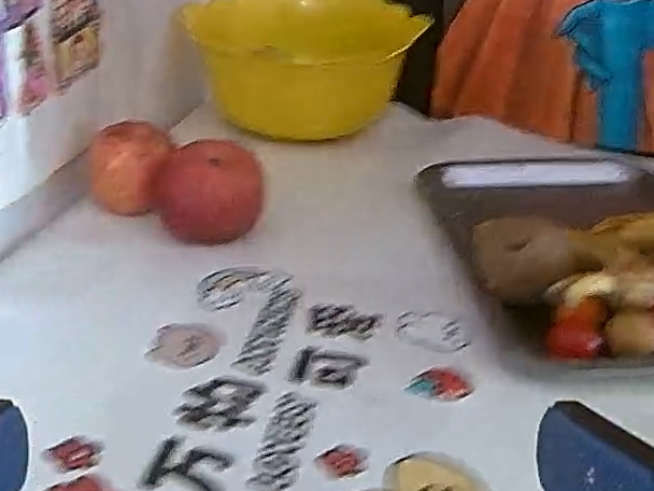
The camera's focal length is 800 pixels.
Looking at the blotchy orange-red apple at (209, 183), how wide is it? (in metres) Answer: Roughly 0.067 metres.
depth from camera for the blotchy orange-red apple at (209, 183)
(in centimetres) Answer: Roughly 48.7 centimetres.
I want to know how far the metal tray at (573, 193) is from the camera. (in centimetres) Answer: Roughly 61.0 centimetres.
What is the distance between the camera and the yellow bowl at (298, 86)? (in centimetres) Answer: Roughly 65.1 centimetres.
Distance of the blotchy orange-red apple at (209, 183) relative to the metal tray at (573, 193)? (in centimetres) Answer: Roughly 30.3 centimetres.
